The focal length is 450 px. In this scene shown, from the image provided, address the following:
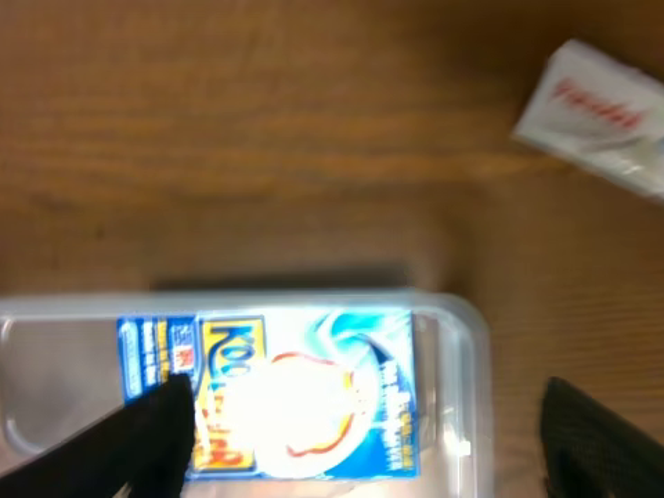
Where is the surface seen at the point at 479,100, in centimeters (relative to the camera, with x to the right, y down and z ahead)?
(9.1, -9.2, 26.9)

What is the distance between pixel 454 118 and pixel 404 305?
0.119m

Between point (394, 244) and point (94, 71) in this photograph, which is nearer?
point (394, 244)

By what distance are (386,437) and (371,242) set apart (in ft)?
0.379

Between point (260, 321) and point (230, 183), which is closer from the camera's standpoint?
point (260, 321)

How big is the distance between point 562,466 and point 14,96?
0.368 metres

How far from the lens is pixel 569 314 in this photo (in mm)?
269

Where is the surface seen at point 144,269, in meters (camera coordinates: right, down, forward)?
(-0.122, 0.013, 0.303)

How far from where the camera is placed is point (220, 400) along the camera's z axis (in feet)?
0.863

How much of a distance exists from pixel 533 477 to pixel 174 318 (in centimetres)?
24.3

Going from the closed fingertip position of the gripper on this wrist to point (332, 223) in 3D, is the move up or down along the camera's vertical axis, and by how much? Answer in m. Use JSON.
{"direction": "up", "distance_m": 0.051}

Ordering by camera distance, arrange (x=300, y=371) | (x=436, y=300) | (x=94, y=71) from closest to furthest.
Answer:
(x=300, y=371)
(x=436, y=300)
(x=94, y=71)

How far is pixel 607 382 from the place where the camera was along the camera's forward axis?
0.267 metres

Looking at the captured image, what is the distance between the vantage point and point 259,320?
261 millimetres

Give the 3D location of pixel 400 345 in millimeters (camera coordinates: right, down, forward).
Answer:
(39, 55, 254)

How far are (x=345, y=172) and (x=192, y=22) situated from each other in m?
0.136

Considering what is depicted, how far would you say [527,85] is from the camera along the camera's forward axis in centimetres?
26.5

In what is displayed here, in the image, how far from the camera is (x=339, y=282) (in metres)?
0.287

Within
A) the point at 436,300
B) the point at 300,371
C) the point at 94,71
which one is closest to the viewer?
the point at 300,371

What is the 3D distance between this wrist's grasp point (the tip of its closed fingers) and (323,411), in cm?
17.2

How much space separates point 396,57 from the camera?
0.902 ft

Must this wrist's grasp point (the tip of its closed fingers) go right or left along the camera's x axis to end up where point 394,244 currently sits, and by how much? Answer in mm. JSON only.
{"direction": "right", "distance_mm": 33}

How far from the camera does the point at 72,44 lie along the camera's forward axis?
0.302 m

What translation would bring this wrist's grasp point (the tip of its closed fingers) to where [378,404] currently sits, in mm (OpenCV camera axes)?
(19, 54, 159)

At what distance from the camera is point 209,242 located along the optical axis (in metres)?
0.297

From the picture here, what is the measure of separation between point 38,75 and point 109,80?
49 millimetres

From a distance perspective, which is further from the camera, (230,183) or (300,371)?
(230,183)
